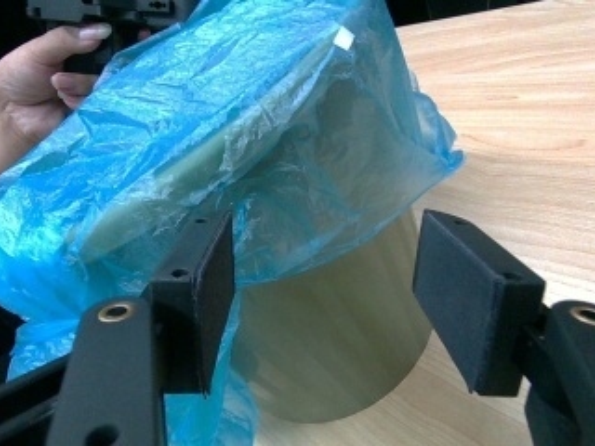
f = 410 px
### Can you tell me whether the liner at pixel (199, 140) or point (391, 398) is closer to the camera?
the liner at pixel (199, 140)

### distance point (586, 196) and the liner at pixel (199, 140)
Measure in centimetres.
27.2 centimeters

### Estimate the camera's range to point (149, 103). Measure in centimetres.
16.1 centimeters

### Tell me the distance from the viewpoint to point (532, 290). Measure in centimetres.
7.3 centimeters

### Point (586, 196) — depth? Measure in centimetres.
27.5 centimeters

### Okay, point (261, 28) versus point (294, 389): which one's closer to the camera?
point (261, 28)

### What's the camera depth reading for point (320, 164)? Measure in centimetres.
14.6 centimeters

